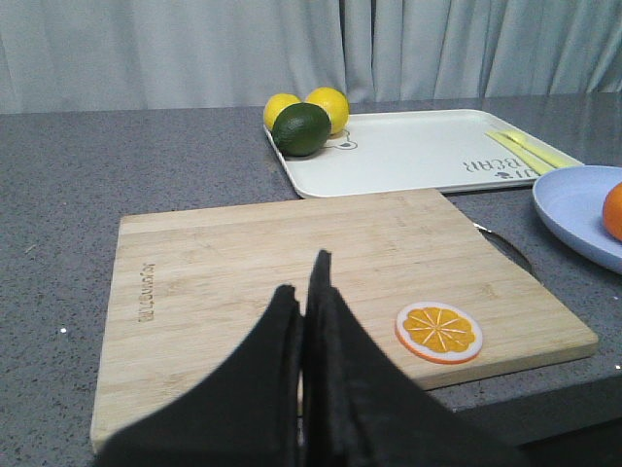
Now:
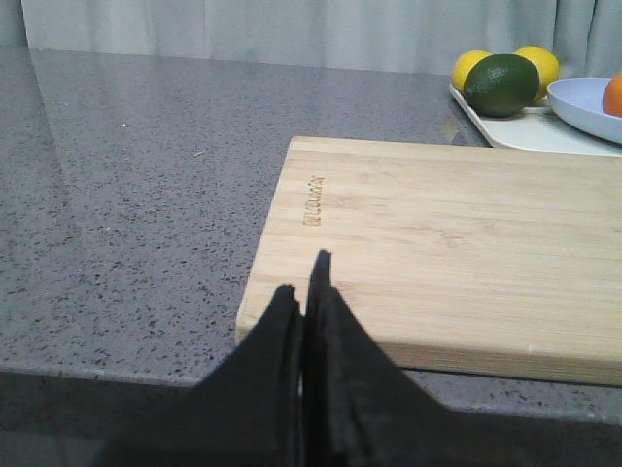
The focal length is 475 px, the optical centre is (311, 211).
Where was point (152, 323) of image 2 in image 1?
[17, 450]
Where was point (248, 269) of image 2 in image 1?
[95, 374]
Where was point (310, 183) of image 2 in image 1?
[142, 272]
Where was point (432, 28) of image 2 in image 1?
[243, 67]
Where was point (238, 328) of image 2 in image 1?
[93, 440]
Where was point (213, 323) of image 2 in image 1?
[71, 435]
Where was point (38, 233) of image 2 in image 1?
out of view
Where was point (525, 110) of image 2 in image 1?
[326, 144]
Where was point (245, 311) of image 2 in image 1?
[96, 425]
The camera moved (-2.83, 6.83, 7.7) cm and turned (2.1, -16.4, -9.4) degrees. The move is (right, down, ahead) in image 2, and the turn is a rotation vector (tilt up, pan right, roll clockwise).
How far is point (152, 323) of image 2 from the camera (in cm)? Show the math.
Match in image 1: (17, 450)
Lens distortion: small
With the camera's turn undone = (17, 450) rotated by (-2.1, 16.4, 9.4) degrees = (146, 404)
Parallax in y = 404 - 323 = 81 px
Pixels from centre = 404 - 211 = 193 px
Depth = (focal length × move down - pixels from centre × move ahead) / parallax = (475 × 6.83 - 193 × 7.7) / 81 = (3244.25 - 1486.1) / 81 = 1758.15 / 81 = 21.7 cm
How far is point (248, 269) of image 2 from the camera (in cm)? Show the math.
Match in image 1: (95, 374)
Lens distortion: small
With the camera's turn undone = (95, 374) rotated by (-2.1, 16.4, 9.4) degrees = (219, 354)
Parallax in y = 354 - 269 = 85 px
Pixels from centre = 354 - 211 = 143 px
Depth = (focal length × move down - pixels from centre × move ahead) / parallax = (475 × 6.83 - 143 × 7.7) / 85 = (3244.25 - 1101.1) / 85 = 2143.15 / 85 = 25.2 cm
